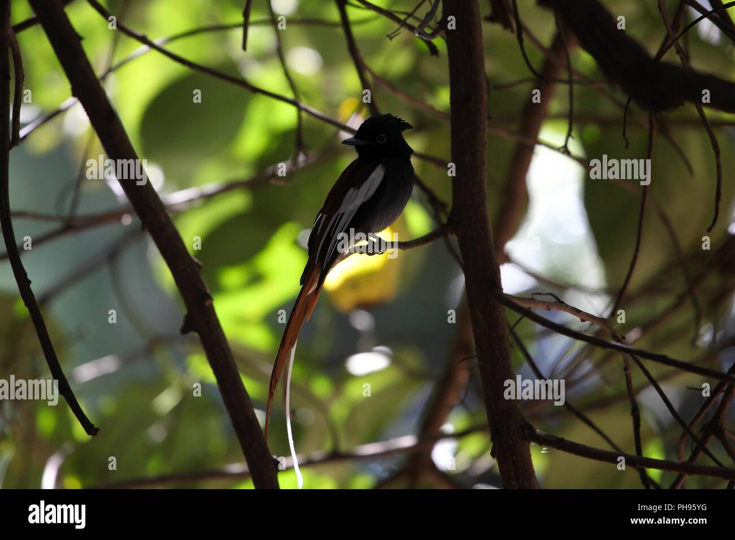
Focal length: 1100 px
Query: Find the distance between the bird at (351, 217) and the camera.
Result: roughly 610 millimetres
